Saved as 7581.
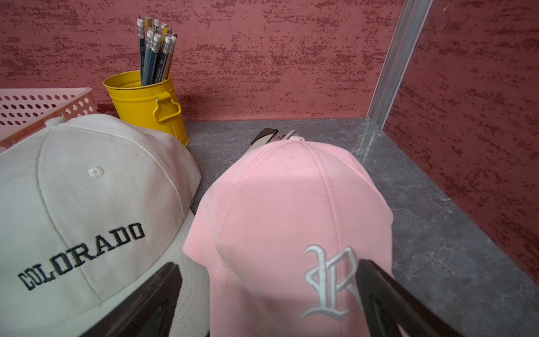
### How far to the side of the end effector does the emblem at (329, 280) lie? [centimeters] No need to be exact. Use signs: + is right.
4

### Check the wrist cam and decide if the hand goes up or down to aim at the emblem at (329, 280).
down

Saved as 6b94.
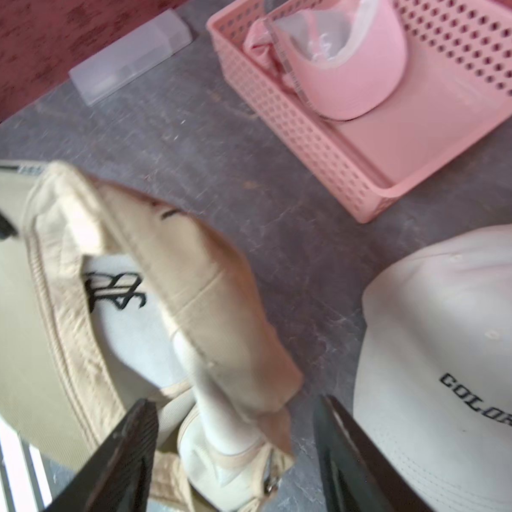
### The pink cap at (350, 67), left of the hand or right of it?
right

